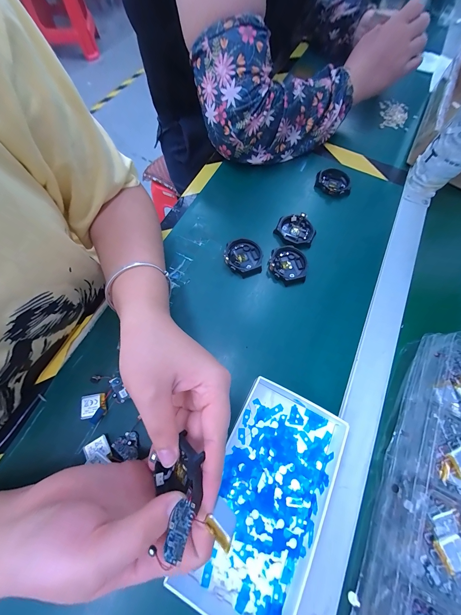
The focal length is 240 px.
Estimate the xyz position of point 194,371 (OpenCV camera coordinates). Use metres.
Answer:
(-0.025, 0.045, 0.171)

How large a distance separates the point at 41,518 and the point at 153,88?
723 mm

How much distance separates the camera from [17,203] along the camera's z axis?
0.570 feet

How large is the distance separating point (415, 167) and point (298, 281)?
0.276 meters

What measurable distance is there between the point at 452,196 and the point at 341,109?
0.241 meters

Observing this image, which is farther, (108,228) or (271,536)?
(108,228)

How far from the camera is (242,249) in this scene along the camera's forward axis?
33.4cm

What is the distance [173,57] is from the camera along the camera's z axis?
0.431 meters

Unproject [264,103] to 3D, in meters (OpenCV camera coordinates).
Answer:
(0.046, -0.279, 0.335)

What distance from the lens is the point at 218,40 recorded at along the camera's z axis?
300 mm

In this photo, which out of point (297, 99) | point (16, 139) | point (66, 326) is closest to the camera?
point (16, 139)

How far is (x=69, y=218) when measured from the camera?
0.247 m

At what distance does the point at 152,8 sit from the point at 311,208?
0.418m

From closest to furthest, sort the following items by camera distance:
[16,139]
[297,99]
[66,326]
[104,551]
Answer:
[104,551] < [16,139] < [66,326] < [297,99]

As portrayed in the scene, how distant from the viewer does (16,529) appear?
140 mm

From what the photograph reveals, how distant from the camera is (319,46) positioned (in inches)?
23.38

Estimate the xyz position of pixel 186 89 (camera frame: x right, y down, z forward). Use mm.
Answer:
(-83, -408, 458)

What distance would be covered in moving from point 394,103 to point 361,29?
0.568 feet

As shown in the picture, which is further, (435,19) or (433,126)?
(435,19)

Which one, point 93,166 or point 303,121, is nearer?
point 93,166

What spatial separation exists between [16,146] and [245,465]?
32.2 cm

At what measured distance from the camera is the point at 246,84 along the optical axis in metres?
0.318

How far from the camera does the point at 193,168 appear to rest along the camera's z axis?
604 millimetres
